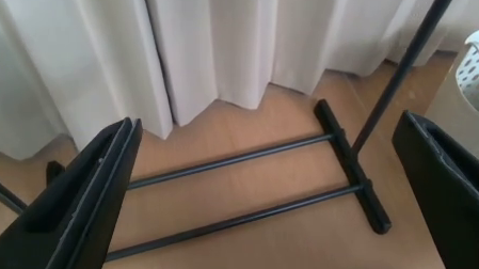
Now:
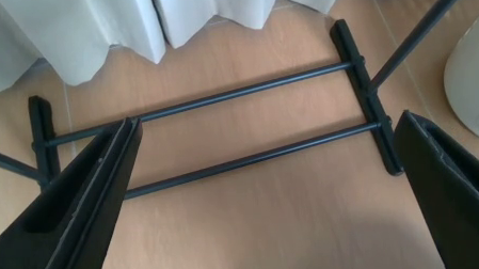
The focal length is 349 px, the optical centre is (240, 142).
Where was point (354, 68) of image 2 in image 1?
[336, 139]
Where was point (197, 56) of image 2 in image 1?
[199, 130]
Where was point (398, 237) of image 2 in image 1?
out of view
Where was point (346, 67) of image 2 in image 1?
[329, 138]
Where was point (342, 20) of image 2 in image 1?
[324, 100]
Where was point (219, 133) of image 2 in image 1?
[217, 196]
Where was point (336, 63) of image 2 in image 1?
[320, 135]
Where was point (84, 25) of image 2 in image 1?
[106, 101]
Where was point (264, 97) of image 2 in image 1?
[257, 165]
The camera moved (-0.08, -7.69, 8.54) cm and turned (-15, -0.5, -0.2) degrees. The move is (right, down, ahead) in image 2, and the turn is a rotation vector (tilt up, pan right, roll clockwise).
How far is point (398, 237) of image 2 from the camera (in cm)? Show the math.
Match in image 1: out of view, so can't triangulate
Depth ≈ 73.7 cm
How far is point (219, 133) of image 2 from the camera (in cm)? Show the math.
Match in image 1: (217, 196)
Lens distortion: small
Without the rotation = (217, 196) rotated by (15, 0.5, 0.2) degrees = (220, 104)
Parallax in y = 104 − 133 = -29 px
Pixels from centre = 104 − 142 = -38 px
Depth = (focal length × move down − pixels from centre × move ahead) / parallax = (349 × (-7.69) − (-38) × 8.54) / (-29) = (-2683.81 − (-324.52)) / (-29) = -2359.29 / (-29) = 81.4 cm
